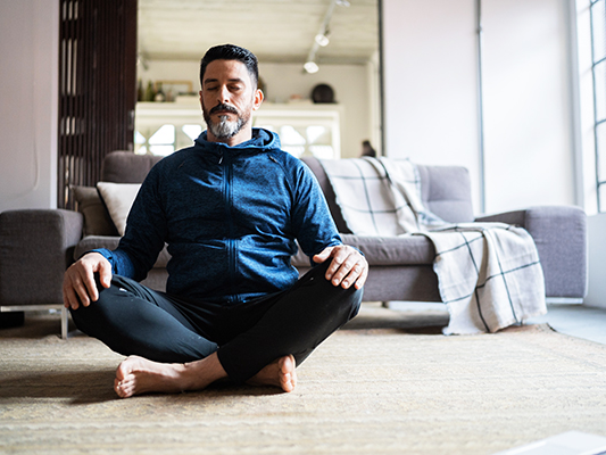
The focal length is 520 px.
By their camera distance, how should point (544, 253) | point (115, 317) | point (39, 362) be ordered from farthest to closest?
point (544, 253) > point (39, 362) > point (115, 317)

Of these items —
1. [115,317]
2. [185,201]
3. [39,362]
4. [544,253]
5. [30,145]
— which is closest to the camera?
[115,317]

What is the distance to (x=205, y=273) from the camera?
4.57 feet

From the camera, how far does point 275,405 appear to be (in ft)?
3.79

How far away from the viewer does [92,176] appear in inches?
157

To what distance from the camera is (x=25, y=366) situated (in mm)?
1642

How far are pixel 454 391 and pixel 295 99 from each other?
23.3ft

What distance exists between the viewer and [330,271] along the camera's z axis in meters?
1.19

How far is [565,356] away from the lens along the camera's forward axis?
1711 millimetres

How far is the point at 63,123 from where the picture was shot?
3897 mm

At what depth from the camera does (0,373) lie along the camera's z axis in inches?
60.4

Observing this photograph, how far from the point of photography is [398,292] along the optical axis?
2.39 meters

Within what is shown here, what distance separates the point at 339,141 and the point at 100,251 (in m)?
6.96

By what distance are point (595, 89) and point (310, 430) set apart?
12.3ft

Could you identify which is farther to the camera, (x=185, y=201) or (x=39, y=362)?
(x=39, y=362)

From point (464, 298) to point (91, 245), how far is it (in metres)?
1.67

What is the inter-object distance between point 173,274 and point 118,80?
312cm

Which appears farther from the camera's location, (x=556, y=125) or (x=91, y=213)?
(x=556, y=125)

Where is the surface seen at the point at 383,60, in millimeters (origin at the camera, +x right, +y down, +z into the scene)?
(618, -1275, 3992)

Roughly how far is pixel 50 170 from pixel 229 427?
3.32m

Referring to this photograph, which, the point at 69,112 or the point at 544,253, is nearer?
the point at 544,253

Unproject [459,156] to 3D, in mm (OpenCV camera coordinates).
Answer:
(1173, -531, 3893)

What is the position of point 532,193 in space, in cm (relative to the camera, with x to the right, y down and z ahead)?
(171, -25, 388)
